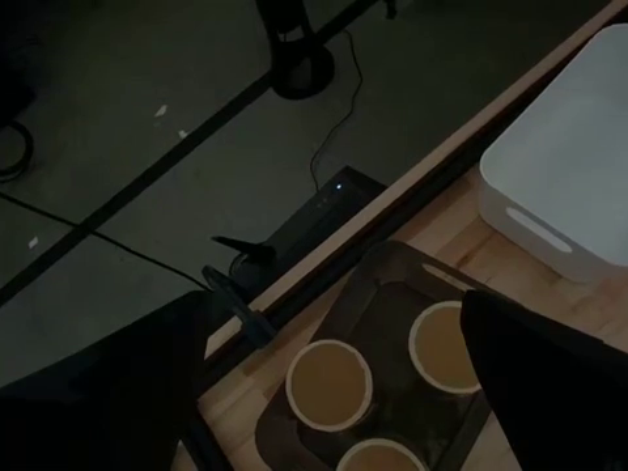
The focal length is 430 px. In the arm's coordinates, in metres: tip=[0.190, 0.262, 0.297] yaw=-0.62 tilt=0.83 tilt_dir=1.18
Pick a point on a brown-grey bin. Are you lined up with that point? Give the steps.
Brown-grey bin: at (383, 283)
Where the gripper would land, going straight down: (396, 405)
Error right in the image ≈ -0.002 m
Error up in the image ≈ 0.111 m
Image right, in the arm's axes = (cos(yaw), sin(yaw)) = (cos(-0.62), sin(-0.62)) = (0.814, -0.581)
Image up, in the arm's axes = (-sin(yaw), cos(yaw)) = (0.581, 0.814)
Move = error right * image right + error up * image up = -0.002 * (0.814, -0.581) + 0.111 * (0.581, 0.814) = (0.063, 0.092) m
New position = tip + move = (0.190, 0.262) + (0.063, 0.092) = (0.253, 0.354) m
Distance to move = sqrt(0.063^2 + 0.092^2) = 0.112 m
Lined up (within 0.02 m)? 0.112 >= 0.02, so no
